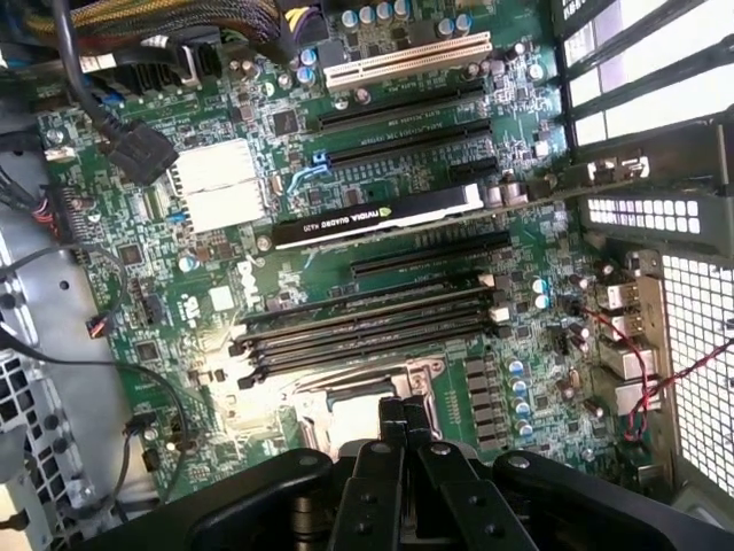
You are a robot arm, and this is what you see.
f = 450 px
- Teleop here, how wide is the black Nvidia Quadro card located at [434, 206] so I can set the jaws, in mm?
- Just about 11 millimeters.
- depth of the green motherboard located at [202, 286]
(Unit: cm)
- Close to 26.5 centimeters.
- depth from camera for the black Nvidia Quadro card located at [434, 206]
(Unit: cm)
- About 18.5 centimeters from the camera.
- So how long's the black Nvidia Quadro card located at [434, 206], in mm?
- I'd put the black Nvidia Quadro card located at [434, 206] at 88 millimeters.
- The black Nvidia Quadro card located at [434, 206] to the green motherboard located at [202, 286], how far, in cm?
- Approximately 15.1 centimeters.
